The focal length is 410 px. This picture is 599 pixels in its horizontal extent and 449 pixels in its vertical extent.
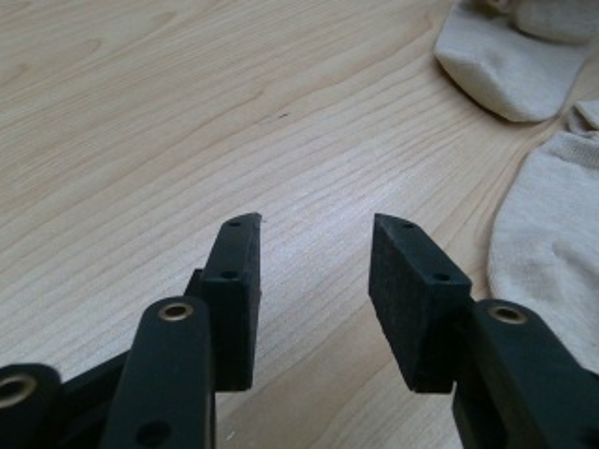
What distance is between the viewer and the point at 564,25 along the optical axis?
0.247 m

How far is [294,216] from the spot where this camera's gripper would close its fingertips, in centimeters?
6.1

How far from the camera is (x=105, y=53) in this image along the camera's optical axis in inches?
8.87

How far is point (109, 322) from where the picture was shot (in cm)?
14.2

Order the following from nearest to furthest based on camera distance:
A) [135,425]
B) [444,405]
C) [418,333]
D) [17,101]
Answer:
[135,425] < [418,333] < [444,405] < [17,101]

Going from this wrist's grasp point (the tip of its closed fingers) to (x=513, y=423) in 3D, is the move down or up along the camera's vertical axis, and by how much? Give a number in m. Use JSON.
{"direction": "down", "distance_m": 0.018}

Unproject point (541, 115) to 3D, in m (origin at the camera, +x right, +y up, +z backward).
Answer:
(0.126, 0.057, -0.217)

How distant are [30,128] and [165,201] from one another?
8.4cm

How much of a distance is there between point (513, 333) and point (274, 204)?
0.122 m

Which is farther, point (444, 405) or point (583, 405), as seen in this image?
point (444, 405)

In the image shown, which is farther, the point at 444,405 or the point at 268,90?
the point at 268,90

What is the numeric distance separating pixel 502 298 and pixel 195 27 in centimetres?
22.3

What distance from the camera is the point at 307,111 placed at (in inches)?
8.25

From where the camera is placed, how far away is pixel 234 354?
3.07 inches

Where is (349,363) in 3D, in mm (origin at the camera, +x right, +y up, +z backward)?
(17, -48, -142)

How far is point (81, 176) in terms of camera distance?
0.578ft

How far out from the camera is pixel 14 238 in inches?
6.19

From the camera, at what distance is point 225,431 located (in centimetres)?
12.7

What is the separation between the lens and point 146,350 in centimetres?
5.9

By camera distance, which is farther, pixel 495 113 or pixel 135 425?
pixel 495 113

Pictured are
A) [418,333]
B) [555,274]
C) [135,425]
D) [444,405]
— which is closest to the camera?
[135,425]

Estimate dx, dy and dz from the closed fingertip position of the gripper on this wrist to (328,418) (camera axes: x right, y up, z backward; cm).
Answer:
(0.6, -5.5, -1.8)

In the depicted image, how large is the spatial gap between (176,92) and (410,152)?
12.4 centimetres

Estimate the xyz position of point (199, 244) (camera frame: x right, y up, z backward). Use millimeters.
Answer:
(-41, -8, -162)

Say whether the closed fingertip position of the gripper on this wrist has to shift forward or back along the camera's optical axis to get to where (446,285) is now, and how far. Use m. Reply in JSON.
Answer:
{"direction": "back", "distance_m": 0.040}

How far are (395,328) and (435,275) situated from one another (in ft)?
0.062

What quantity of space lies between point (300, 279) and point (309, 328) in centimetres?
1.9
